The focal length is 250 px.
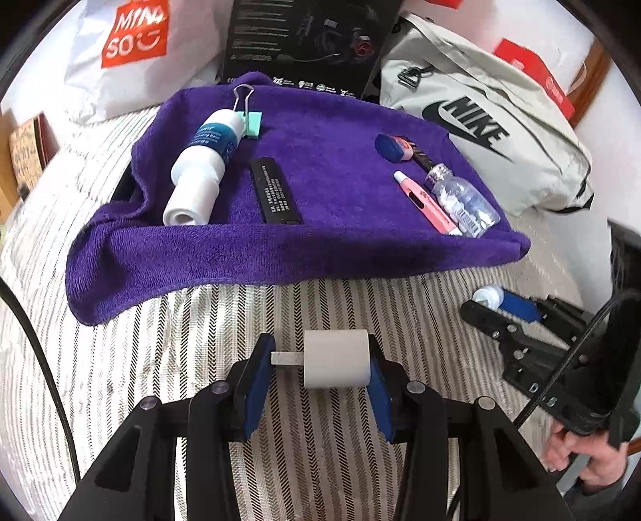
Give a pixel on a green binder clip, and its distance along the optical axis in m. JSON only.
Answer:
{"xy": [250, 120], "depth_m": 0.188}

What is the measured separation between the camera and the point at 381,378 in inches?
3.34

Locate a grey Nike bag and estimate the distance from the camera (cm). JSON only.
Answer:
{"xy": [492, 132], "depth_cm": 22.0}

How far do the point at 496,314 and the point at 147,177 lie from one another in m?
0.256

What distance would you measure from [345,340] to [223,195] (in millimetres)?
127

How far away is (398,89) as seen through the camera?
0.266 meters

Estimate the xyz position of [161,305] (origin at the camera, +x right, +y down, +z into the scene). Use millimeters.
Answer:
(-88, 15, 118)

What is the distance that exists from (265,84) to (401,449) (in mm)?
345

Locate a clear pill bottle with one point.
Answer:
(460, 200)

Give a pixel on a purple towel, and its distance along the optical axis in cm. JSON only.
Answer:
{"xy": [320, 249], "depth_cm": 12.4}

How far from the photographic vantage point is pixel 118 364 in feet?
0.314

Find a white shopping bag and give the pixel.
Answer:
(119, 48)

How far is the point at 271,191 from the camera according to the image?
0.154 meters

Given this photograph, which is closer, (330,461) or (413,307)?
(330,461)

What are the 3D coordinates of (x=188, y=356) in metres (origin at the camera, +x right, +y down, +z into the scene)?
(-0.067, 0.040, 0.111)

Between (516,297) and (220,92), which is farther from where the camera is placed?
(220,92)

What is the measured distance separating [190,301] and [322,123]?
0.231m

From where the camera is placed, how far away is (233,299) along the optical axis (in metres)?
0.132

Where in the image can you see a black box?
[304,40]

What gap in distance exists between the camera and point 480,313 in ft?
0.490

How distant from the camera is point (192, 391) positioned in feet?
0.339

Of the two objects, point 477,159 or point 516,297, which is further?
point 477,159

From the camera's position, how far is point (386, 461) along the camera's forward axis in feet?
0.344
